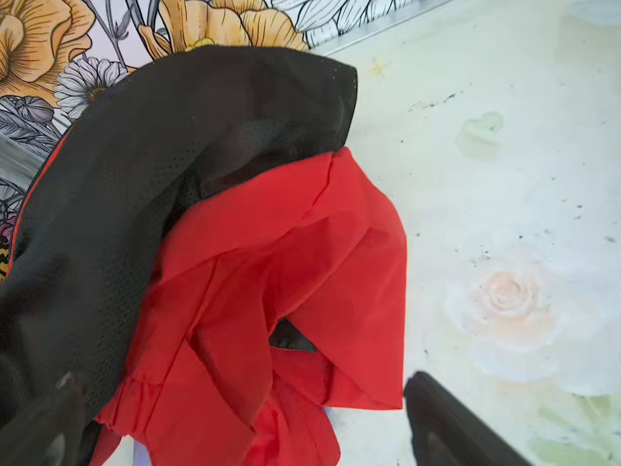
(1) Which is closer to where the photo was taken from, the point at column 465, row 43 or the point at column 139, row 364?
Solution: point at column 139, row 364
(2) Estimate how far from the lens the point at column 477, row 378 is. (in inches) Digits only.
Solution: 11.9
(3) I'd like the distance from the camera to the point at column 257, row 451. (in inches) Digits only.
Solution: 9.1
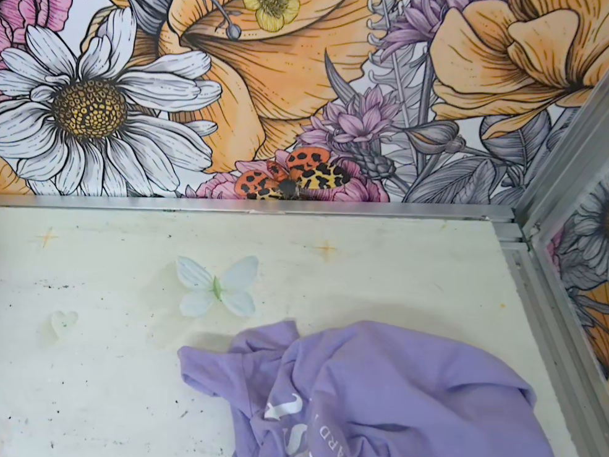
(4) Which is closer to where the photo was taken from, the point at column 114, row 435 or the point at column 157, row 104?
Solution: point at column 114, row 435
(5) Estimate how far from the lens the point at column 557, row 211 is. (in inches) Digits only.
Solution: 23.8
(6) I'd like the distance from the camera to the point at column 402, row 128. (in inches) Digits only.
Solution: 21.4
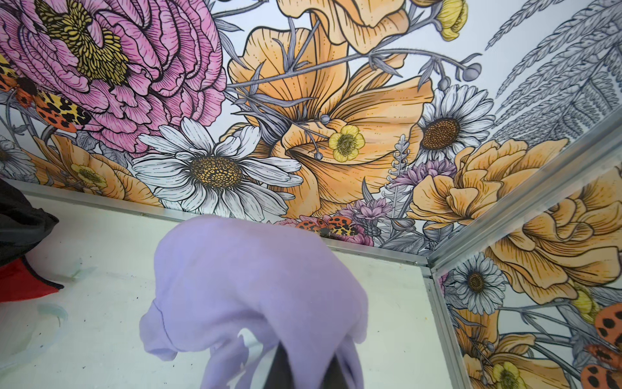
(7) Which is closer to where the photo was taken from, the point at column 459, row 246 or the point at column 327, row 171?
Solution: point at column 327, row 171
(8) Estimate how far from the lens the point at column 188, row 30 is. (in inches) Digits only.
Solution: 10.6
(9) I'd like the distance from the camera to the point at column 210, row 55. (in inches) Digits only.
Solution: 11.3
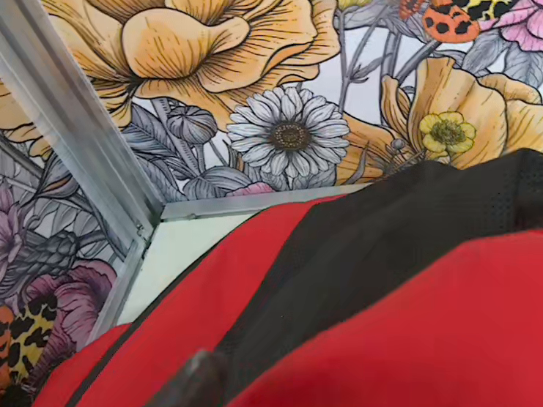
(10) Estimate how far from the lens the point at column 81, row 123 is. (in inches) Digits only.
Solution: 21.7
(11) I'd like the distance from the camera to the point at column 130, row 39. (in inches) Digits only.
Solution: 19.7
